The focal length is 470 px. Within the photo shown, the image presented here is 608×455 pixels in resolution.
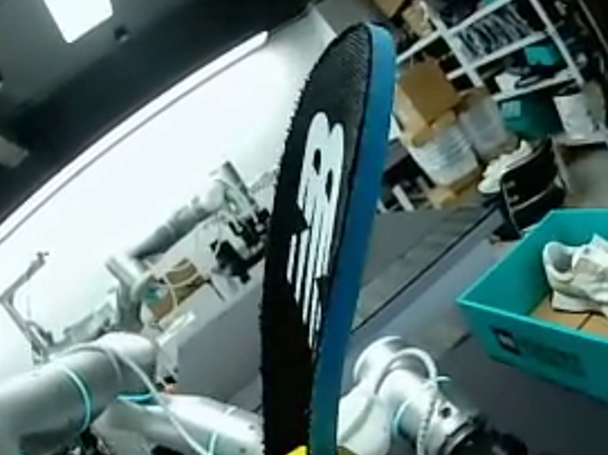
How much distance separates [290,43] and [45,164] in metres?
2.879

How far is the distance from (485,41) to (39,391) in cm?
400.7

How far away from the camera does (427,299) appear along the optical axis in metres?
1.423

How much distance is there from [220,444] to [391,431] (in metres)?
0.236

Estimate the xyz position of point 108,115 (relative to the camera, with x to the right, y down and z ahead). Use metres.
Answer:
(-1.985, -1.176, 4.442)

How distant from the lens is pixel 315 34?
5.001 metres

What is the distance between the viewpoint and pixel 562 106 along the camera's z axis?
323.3 centimetres

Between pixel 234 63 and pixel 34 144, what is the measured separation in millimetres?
2246

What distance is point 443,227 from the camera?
1.645 metres

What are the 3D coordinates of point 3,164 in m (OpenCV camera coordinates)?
(-3.070, -0.716, 4.102)

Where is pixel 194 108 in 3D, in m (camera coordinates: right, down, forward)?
(-1.132, -1.239, 4.681)

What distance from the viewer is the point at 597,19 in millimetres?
2706

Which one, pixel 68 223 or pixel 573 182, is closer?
pixel 573 182

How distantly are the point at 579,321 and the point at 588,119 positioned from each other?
9.842 feet

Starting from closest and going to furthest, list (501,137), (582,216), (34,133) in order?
(582,216) < (501,137) < (34,133)

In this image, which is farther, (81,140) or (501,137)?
(81,140)

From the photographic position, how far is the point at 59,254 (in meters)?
4.294

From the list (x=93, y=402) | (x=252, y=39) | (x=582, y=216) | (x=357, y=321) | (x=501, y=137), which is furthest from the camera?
(x=252, y=39)

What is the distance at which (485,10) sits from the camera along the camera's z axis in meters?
3.247

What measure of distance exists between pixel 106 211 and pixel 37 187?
2.656 feet

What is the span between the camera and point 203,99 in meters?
4.707

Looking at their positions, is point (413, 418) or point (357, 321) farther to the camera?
point (357, 321)

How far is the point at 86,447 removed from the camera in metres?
2.088
